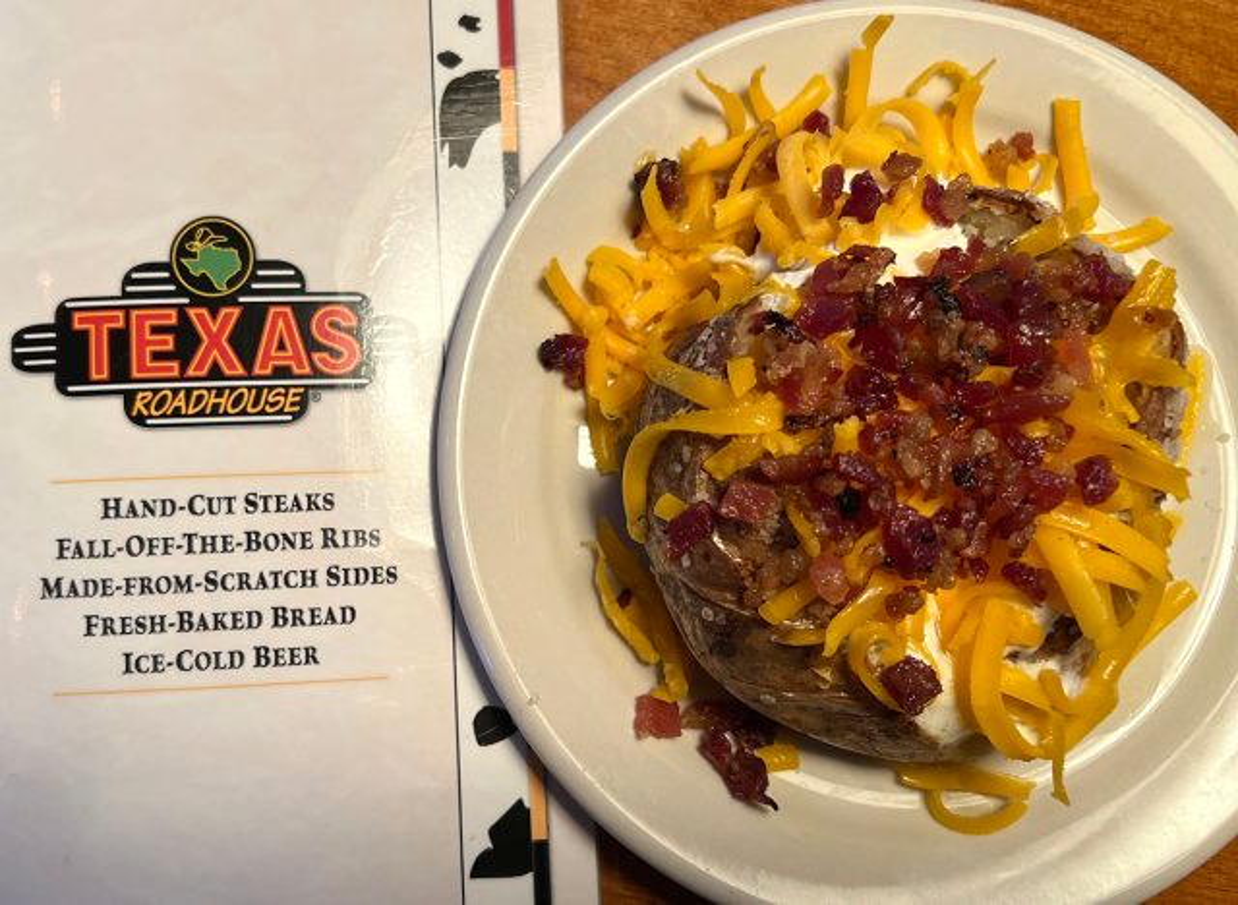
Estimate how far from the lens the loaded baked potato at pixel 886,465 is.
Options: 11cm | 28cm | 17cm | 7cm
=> 28cm
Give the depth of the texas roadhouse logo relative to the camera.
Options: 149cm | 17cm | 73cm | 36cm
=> 36cm
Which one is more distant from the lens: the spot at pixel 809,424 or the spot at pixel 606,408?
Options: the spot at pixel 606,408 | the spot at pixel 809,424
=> the spot at pixel 606,408
